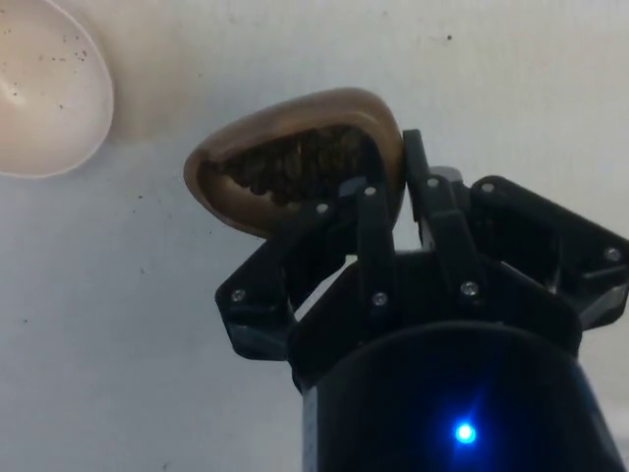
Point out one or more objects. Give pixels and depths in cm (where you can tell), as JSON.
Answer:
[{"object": "bowl", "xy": [44, 88], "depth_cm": 39.9}, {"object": "cup", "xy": [294, 162]}]

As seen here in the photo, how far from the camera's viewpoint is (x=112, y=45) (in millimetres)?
391

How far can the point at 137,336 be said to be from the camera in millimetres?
529

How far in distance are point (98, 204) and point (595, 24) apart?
373 mm

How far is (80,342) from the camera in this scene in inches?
20.82

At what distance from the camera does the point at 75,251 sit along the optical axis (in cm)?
47.7

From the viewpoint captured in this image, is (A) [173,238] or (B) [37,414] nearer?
(A) [173,238]

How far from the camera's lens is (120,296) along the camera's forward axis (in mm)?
504

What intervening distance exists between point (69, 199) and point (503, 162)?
1.077ft

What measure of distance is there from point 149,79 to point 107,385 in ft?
0.978

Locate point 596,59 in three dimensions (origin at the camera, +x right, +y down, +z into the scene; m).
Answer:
(0.193, -0.129, 0.415)

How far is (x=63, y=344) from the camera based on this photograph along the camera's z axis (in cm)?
52.8

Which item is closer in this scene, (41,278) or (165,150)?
(165,150)

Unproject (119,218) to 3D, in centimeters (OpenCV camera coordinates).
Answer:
(-15.2, -2.1, 46.3)

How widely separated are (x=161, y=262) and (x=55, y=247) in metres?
0.081

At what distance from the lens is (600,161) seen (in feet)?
1.506

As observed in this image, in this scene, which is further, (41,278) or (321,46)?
(41,278)

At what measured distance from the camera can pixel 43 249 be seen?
47.4 centimetres
